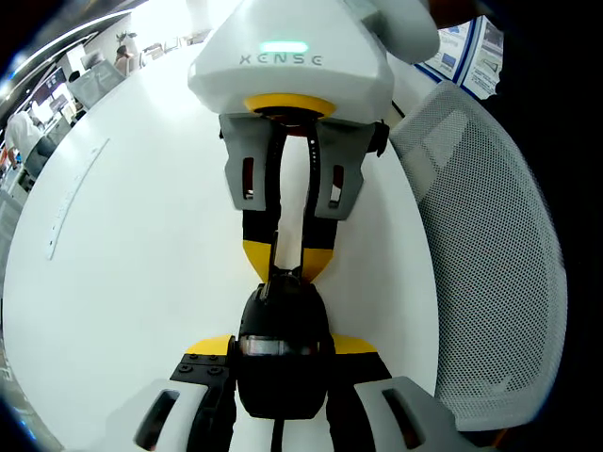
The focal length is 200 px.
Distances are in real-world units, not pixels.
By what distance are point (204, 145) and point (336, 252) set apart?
0.760ft

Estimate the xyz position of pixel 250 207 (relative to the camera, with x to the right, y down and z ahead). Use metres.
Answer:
(-0.027, -0.020, 0.127)

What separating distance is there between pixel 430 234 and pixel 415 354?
0.163 meters

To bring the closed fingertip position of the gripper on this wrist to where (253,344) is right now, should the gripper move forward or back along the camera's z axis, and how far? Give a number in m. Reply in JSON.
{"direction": "back", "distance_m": 0.035}

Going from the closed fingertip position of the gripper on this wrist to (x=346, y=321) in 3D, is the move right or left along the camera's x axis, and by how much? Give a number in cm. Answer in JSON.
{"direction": "right", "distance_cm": 4.3}

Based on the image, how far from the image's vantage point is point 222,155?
23.4cm

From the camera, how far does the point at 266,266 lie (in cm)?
14.9

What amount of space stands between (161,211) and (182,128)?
178 millimetres

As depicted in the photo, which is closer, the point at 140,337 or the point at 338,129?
the point at 338,129

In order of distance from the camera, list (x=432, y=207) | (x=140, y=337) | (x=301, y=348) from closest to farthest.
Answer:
(x=301, y=348)
(x=140, y=337)
(x=432, y=207)

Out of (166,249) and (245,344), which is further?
(166,249)

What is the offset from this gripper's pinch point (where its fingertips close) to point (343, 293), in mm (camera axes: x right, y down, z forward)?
(42, -11, 50)

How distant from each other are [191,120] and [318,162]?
0.316m

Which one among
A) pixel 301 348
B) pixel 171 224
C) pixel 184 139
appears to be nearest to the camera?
pixel 301 348

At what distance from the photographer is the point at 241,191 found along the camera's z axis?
0.120 meters

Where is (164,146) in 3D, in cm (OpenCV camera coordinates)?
(-20.9, -15.2, 25.4)

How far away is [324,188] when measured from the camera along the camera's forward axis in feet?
0.356

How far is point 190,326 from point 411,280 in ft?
0.702

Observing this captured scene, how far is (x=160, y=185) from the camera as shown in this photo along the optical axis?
21.8cm

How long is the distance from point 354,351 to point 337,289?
0.288 ft

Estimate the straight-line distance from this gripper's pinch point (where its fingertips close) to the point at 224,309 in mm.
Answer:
76

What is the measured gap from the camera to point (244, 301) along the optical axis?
6.42 inches

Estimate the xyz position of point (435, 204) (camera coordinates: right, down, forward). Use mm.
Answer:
(202, -48, 223)

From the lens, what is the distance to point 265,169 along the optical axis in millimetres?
111

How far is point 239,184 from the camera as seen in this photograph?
0.384 feet

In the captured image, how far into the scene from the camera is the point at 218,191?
210mm
